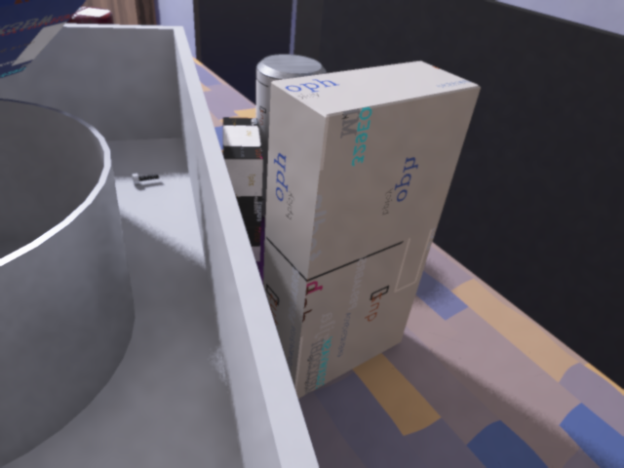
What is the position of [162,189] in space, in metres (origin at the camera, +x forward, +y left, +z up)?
(0.437, 0.142, 0.042)

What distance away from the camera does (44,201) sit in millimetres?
335

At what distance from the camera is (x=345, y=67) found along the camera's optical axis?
865mm

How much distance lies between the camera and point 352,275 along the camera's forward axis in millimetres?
233

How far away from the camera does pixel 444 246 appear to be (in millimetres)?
776

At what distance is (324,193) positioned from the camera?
18.7cm

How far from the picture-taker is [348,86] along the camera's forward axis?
7.56 inches

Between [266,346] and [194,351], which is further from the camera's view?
[194,351]

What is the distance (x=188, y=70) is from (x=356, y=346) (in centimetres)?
24.7

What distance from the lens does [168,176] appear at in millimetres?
456

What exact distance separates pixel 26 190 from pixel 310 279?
0.241m

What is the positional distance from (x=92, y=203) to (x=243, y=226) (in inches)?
2.88

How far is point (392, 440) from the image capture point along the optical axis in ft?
0.851

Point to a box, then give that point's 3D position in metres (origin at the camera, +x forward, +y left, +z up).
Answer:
[245,173], at (0.318, 0.046, 0.042)

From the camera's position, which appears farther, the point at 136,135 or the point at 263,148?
the point at 136,135

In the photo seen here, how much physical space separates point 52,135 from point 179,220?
0.126 meters

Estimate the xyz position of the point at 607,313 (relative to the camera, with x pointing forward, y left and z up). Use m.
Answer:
(0.572, -0.367, -0.098)

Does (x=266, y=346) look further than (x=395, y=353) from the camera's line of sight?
No
